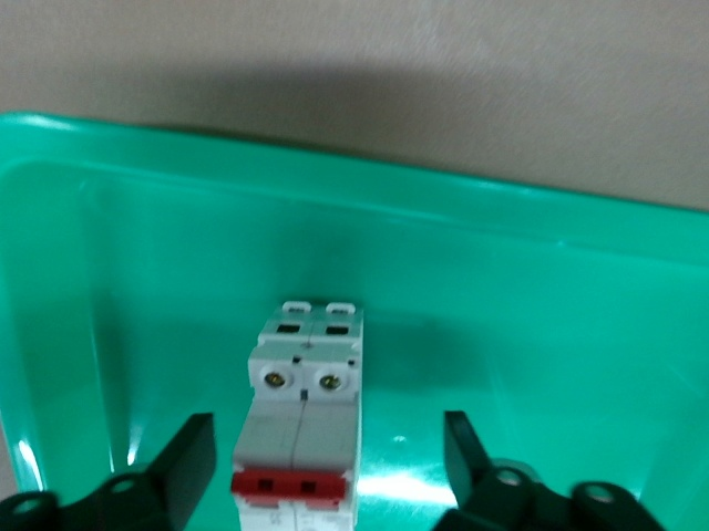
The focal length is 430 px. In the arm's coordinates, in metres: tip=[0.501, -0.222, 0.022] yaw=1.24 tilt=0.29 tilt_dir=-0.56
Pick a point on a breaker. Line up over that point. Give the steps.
Breaker: at (299, 445)
Where the gripper would land: (328, 423)
Error right in the image ≈ -0.004 m
Error up in the image ≈ 0.022 m, after correcting for the viewing angle (in raw pixels, the point is below the landing spot)
Image right, in the arm's axes = (cos(yaw), sin(yaw)) = (cos(1.24), sin(1.24)) = (0.325, 0.946)
Image up, in the arm's axes = (-sin(yaw), cos(yaw)) = (-0.946, 0.325)
Move = error right × image right + error up × image up = -0.004 × (0.325, 0.946) + 0.022 × (-0.946, 0.325) = (-0.022, 0.003) m
New position = tip + move = (0.501, -0.222) + (-0.022, 0.003) = (0.479, -0.219) m
Length of the move = √((-0.022)² + 0.003²) = 0.022 m
Lined up before the move (within 0.02 m)? 0.022 ≥ 0.02, so no
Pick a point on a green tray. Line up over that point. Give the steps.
Green tray: at (537, 310)
Where the gripper would land: (328, 423)
Error right in the image ≈ 0.082 m
Error up in the image ≈ 0.036 m
Image right, in the arm's axes = (cos(yaw), sin(yaw)) = (cos(1.24), sin(1.24)) = (0.325, 0.946)
Image up, in the arm's axes = (-sin(yaw), cos(yaw)) = (-0.946, 0.325)
Move = error right × image right + error up × image up = 0.082 × (0.325, 0.946) + 0.036 × (-0.946, 0.325) = (-0.007, 0.089) m
New position = tip + move = (0.501, -0.222) + (-0.007, 0.089) = (0.494, -0.133) m
Length of the move = √((-0.007)² + 0.089²) = 0.089 m
Lined up before the move (within 0.02 m)? 0.089 ≥ 0.02, so no
